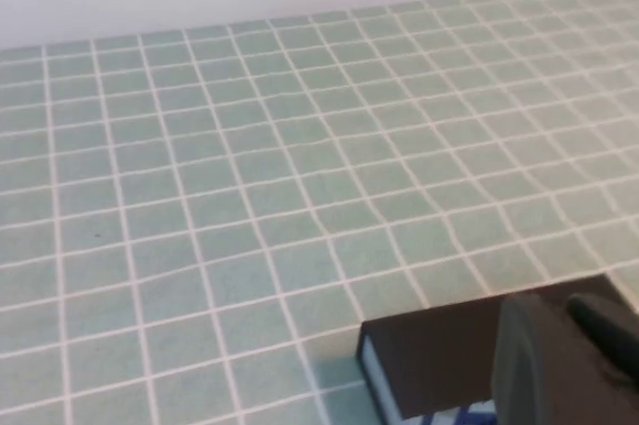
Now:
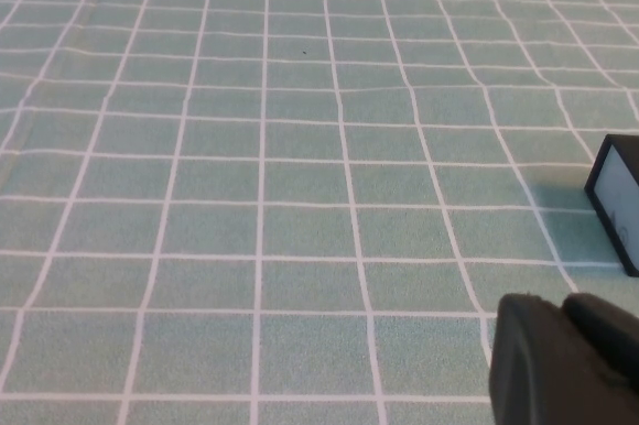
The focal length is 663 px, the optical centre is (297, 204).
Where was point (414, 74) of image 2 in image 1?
[205, 241]
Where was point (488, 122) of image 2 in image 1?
[273, 291]
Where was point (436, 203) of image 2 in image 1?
[234, 409]
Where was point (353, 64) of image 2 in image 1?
[147, 241]
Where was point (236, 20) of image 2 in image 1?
[24, 204]
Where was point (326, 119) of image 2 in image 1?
[126, 325]
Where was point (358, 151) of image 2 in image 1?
[159, 360]
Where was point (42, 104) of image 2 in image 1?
out of view
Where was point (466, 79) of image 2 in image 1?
[252, 239]
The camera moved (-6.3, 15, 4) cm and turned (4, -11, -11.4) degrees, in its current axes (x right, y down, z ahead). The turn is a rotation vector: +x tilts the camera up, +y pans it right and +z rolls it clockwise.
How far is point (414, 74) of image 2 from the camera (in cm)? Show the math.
Match in image 1: (205, 241)
Lens distortion: small
Without the rotation = (205, 241) rotated by (-4, 11, 11.4) degrees = (322, 281)
Parallax in y = 281 − 74 = 207 px
Pixels from centre = 281 − 204 = 77 px
Depth = (focal length × move down − pixels from centre × move ahead) / parallax = (663 × 15 − 77 × 4) / 207 = (9945 − 308) / 207 = 9637 / 207 = 46.6 cm
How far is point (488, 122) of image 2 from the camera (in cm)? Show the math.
Match in image 1: (273, 291)
Lens distortion: small
Without the rotation = (273, 291) rotated by (-4, 11, 11.4) degrees = (379, 346)
Parallax in y = 346 − 122 = 224 px
Pixels from centre = 346 − 204 = 142 px
Depth = (focal length × move down − pixels from centre × move ahead) / parallax = (663 × 15 − 142 × 4) / 224 = (9945 − 568) / 224 = 9377 / 224 = 41.9 cm
